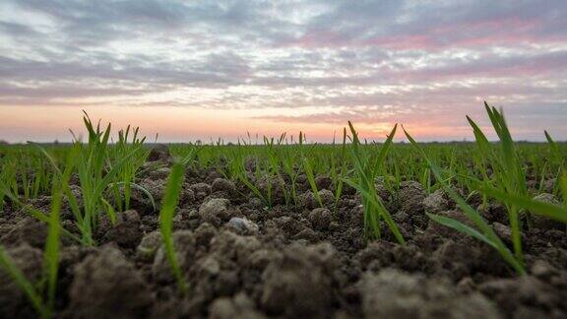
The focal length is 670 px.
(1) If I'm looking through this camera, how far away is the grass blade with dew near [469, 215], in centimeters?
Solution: Estimated at 43.3 cm.
